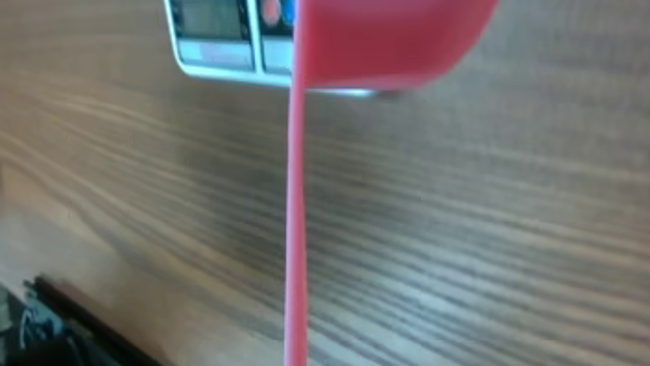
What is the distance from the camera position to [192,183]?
0.402 meters

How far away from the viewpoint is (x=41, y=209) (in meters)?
0.602

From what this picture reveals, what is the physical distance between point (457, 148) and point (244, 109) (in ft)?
0.457

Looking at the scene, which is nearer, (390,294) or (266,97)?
(390,294)

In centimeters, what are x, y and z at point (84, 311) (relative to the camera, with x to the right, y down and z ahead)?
(-24.0, 12.8, 58.1)

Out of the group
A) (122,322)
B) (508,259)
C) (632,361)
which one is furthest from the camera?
(122,322)

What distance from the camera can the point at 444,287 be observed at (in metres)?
0.280

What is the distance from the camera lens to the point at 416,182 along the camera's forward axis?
0.278 metres

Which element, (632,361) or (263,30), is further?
(263,30)

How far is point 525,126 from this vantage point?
0.238m

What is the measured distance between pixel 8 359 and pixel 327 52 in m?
0.533

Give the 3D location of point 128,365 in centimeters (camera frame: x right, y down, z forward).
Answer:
(-16.7, 15.4, 49.5)

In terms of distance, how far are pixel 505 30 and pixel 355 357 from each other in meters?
0.189

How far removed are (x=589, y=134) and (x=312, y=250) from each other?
6.41 inches

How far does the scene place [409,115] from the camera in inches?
10.74

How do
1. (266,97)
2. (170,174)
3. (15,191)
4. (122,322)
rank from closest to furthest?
(266,97), (170,174), (122,322), (15,191)

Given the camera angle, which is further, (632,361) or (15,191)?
(15,191)

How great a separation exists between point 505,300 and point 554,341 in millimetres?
25

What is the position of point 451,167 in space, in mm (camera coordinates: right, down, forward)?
(55, -7, 263)

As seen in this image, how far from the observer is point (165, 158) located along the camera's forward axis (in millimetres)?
419

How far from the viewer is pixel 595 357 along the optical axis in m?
0.237

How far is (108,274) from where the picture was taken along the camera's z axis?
0.526 metres

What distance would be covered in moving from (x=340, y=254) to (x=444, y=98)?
0.105 m
